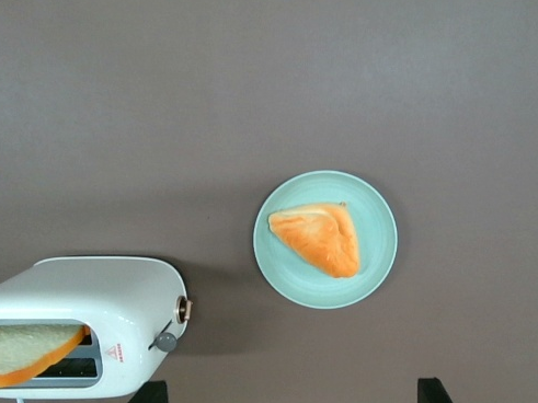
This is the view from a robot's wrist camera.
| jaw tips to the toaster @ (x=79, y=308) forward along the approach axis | 0.305 m. |
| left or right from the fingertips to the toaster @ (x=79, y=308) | Left. |
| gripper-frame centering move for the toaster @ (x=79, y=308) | 0.265 m to the left and 0.073 m down. |
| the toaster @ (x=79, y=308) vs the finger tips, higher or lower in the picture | Higher. |
